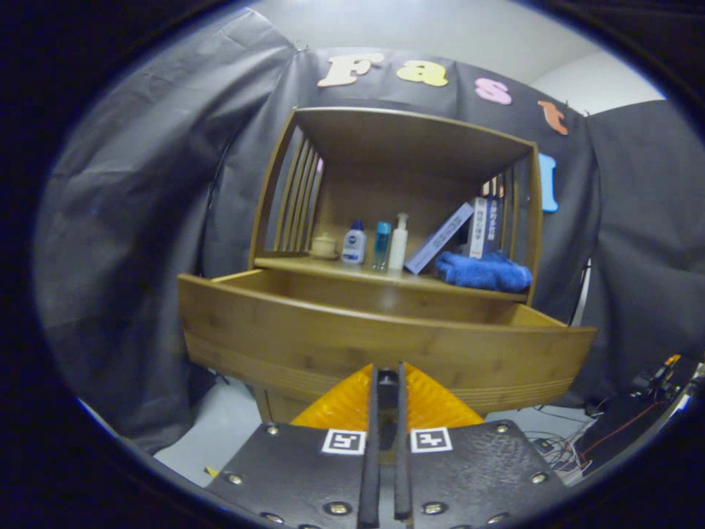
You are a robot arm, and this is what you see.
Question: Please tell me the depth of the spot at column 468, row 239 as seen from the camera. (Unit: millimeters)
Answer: 597 millimetres

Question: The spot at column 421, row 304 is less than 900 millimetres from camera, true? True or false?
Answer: True

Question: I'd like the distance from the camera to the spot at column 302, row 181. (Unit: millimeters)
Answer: 622 millimetres

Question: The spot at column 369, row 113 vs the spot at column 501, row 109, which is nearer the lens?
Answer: The spot at column 369, row 113

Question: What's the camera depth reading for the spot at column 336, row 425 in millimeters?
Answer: 75 millimetres

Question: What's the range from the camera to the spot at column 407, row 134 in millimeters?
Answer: 483 millimetres

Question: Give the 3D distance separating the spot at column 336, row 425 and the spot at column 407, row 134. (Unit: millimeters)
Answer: 604 millimetres

